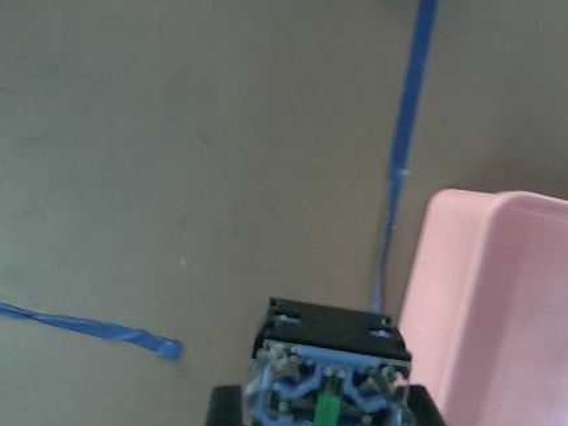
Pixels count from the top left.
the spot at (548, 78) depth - 337 millimeters
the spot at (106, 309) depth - 341 millimeters
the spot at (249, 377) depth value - 148 millimeters
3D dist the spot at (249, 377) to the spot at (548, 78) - 269 millimeters
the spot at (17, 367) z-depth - 343 millimeters
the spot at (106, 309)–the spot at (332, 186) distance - 144 millimeters
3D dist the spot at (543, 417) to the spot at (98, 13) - 340 millimeters
